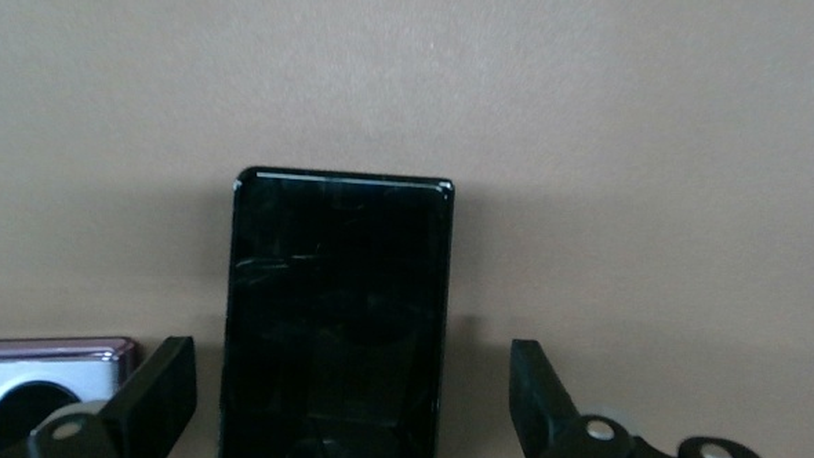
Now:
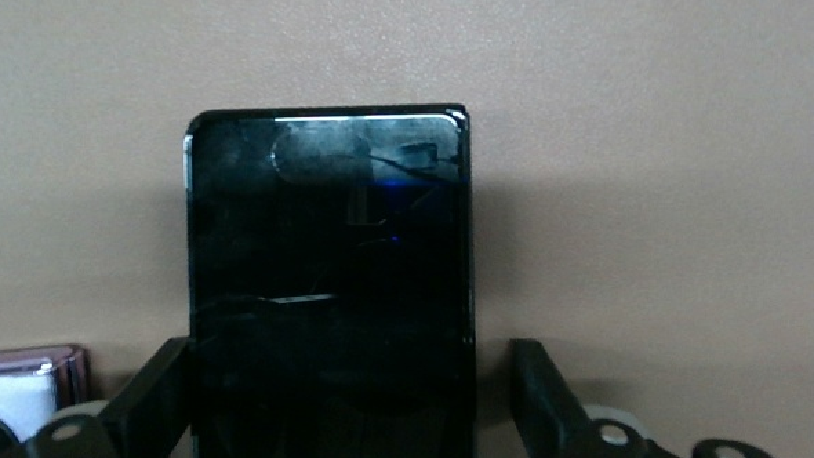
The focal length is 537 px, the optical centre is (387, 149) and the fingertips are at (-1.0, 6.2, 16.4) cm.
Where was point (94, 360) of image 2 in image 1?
[142, 352]
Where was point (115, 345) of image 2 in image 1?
[159, 340]
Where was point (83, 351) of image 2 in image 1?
[134, 343]
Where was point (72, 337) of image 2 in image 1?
[124, 330]
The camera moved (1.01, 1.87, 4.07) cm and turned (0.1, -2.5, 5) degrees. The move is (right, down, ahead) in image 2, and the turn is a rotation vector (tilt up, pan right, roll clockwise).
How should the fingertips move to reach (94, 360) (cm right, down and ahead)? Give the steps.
Match in image 1: (142, 352)
Lens distortion: small
Corrected for the turn = (142, 352) rotated by (-0.1, 2.5, -5) degrees = (188, 369)
Parallax in x = 188 − 94 = 94 px
Pixels from centre = 188 − 387 = -199 px
Depth = (focal length × move right − pixels from centre × move ahead) ÷ parallax = (537 × 1.01 − (-199) × 4.07) ÷ 94 = (542.37 − (-809.93)) ÷ 94 = 1352.3 ÷ 94 = 14.4 cm
Right of the camera = (x − centre x) × depth ÷ focal length = (94 − 387) × 14.4 ÷ 537 = -7.9 cm
Down from the camera = (y − centre y) × depth ÷ focal length = (360 − 149) × 14.4 ÷ 537 = 5.7 cm
Offset = (right, down, depth) − fingertips = (-7.9, 5.7, 14.4) − (-1.0, 6.2, 16.4) = (-6.9, -0.5, -2.0) cm
Between the fingers? no
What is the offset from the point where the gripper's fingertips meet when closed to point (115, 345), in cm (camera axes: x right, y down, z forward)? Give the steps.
Match in image 1: (159, 340)
Lens distortion: small
Corrected for the turn = (159, 340) rotated by (-0.1, 2.5, -5) degrees = (203, 356)
Parallax in x = 203 − 115 = 88 px
Pixels from centre = 203 − 387 = -184 px
Depth = (focal length × move right − pixels from centre × move ahead) ÷ parallax = (537 × 1.01 − (-184) × 4.07) ÷ 88 = (542.37 − (-748.88)) ÷ 88 = 1291.25 ÷ 88 = 14.7 cm
Right of the camera ≈ -7.6 cm
Down from the camera ≈ 5.4 cm
Offset = (right, down, depth) − fingertips = (-7.6, 5.4, 14.7) − (-1.0, 6.2, 16.4) = (-6.6, -0.8, -1.7) cm
Between the fingers? no
